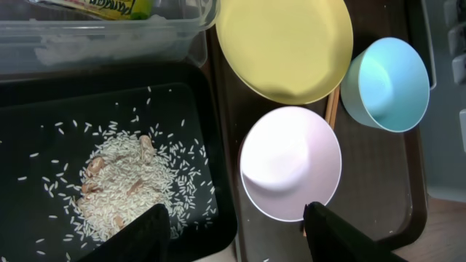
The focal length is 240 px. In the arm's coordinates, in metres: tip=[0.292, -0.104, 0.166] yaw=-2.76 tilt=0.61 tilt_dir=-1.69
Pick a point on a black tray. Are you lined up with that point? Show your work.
Black tray: pixel (42, 102)
Where the gripper would land if lowered straight down: (183, 172)
Offset right in the picture ~ -0.133 m
Offset up in the picture ~ 0.068 m
Picture right, in the arm's axes = (cos(yaw), sin(yaw)) = (cos(-2.76), sin(-2.76)) = (-0.928, -0.372)
Picture up, in the arm's axes = (-sin(yaw), cos(yaw)) = (0.372, -0.928)
Move = offset right * picture right + offset up * picture up = -0.133 * (-0.928, -0.372) + 0.068 * (0.372, -0.928) = (0.149, -0.014) m
New position = tip + move = (0.292, -0.104) + (0.149, -0.014) = (0.441, -0.118) m
Distance to move = sqrt(0.149**2 + (-0.014)**2) = 0.150 m
Lined up (within 0.02 m)? 0.150 >= 0.02, so no
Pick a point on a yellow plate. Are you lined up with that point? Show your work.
Yellow plate: pixel (285, 38)
Where the gripper would land if lowered straight down: (183, 172)
Offset right in the picture ~ 0.124 m
Offset up in the picture ~ 0.167 m
Picture right, in the arm's axes = (cos(yaw), sin(yaw)) = (cos(-2.76), sin(-2.76)) = (-0.928, -0.372)
Picture up, in the arm's axes = (-sin(yaw), cos(yaw)) = (0.372, -0.928)
Move = offset right * picture right + offset up * picture up = 0.124 * (-0.928, -0.372) + 0.167 * (0.372, -0.928) = (-0.053, -0.201) m
New position = tip + move = (0.292, -0.104) + (-0.053, -0.201) = (0.239, -0.305) m
Distance to move = sqrt((-0.053)**2 + (-0.201)**2) = 0.208 m
Lined up (within 0.02 m)? 0.208 >= 0.02, so no
